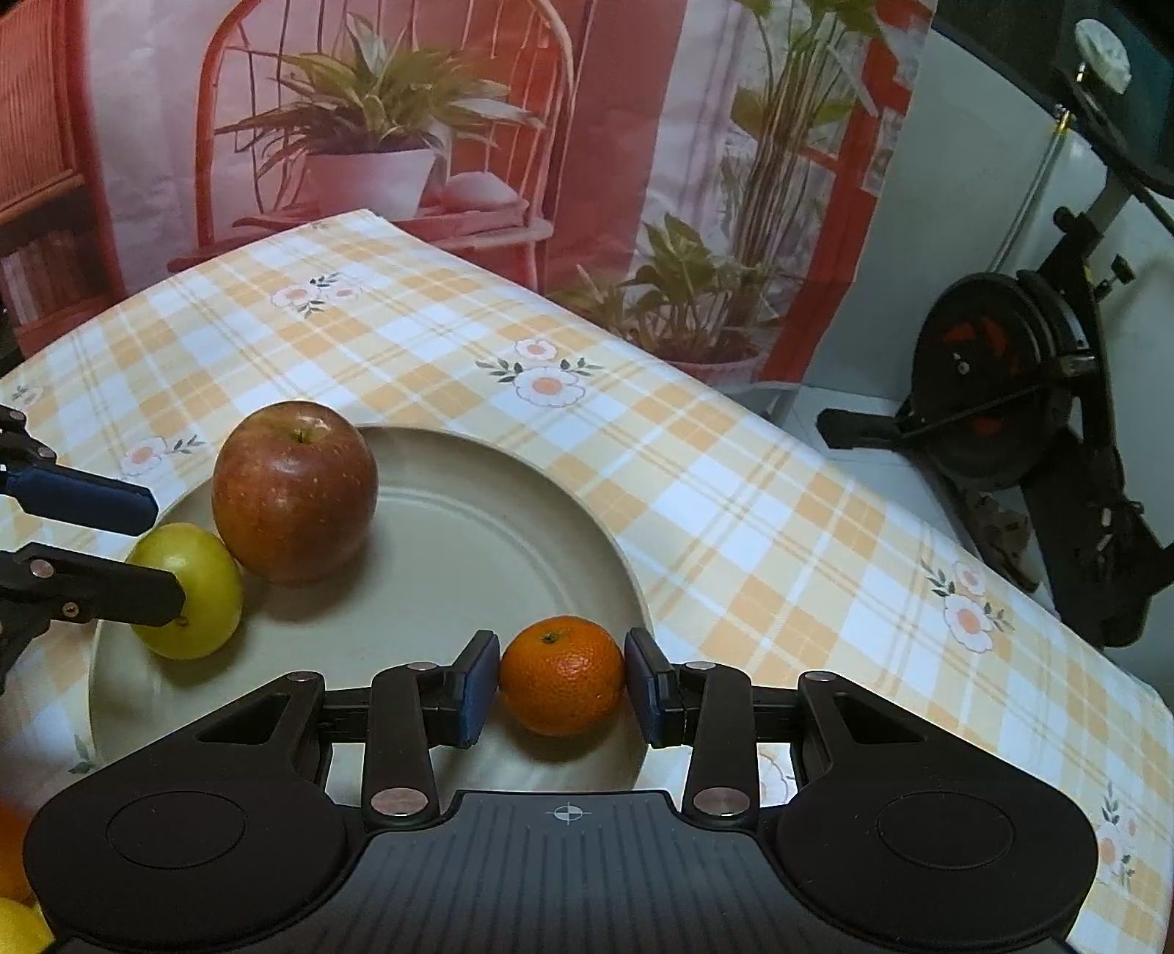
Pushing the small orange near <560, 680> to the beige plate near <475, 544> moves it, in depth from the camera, farther
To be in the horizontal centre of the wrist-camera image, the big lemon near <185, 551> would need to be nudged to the right.
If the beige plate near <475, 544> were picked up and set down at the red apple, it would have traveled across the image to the left.
